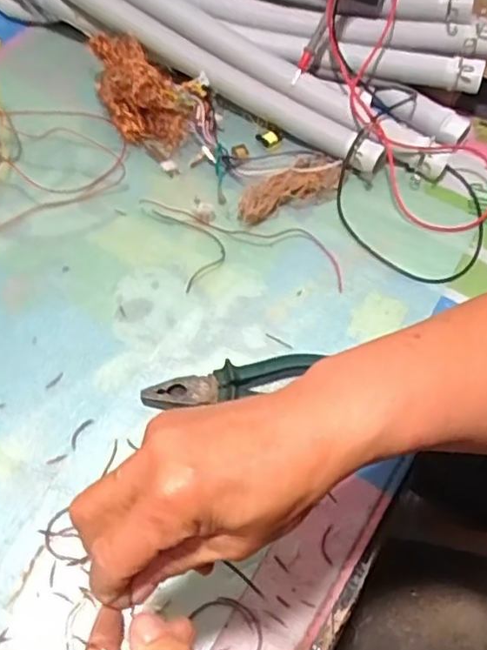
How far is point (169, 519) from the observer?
250mm

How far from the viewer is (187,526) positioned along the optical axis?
0.251 m

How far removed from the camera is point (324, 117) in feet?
2.175

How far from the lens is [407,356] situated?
0.299 m

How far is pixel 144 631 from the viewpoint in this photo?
0.262 m

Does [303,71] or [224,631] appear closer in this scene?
[224,631]

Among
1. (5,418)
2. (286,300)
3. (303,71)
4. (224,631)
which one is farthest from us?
(303,71)

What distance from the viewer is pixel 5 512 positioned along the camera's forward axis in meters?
0.488

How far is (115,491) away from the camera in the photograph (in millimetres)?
267

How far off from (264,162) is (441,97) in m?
0.217

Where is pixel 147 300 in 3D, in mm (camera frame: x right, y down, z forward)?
(-89, -22, 588)

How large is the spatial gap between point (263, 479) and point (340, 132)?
0.489m

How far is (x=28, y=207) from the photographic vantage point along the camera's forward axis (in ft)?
2.093

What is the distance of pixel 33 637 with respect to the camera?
1.460 feet

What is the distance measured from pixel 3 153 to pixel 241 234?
0.884 feet

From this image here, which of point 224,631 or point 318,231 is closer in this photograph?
point 224,631

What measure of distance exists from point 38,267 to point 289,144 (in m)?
0.291

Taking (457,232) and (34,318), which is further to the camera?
(457,232)

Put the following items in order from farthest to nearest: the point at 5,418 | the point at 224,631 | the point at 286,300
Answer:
the point at 286,300 → the point at 5,418 → the point at 224,631

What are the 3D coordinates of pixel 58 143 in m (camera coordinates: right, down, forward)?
(-0.196, -0.192, 0.684)

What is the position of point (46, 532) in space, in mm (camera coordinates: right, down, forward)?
(-152, 161, 481)

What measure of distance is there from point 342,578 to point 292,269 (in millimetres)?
283

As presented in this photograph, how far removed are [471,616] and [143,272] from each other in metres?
0.542
